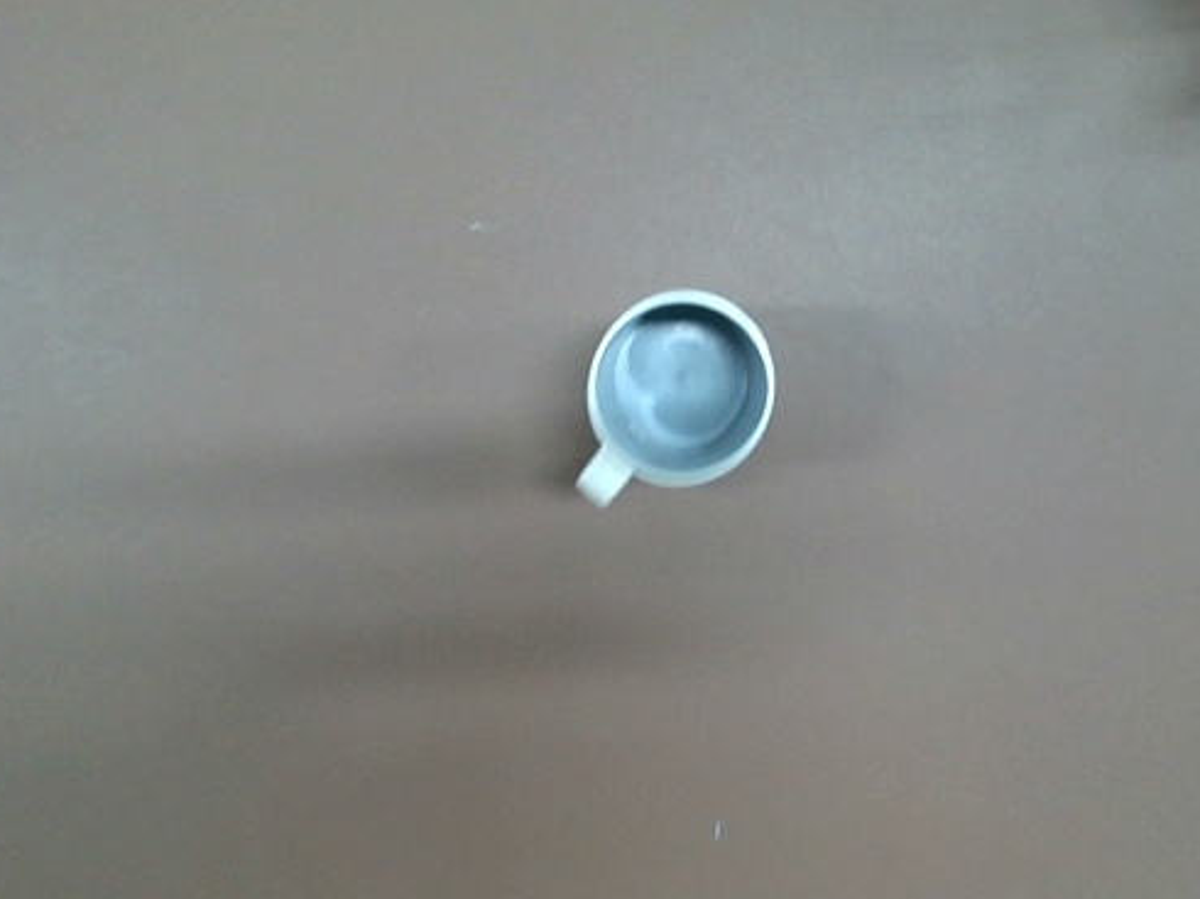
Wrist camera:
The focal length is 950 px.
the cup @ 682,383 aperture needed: 9.0 centimeters.
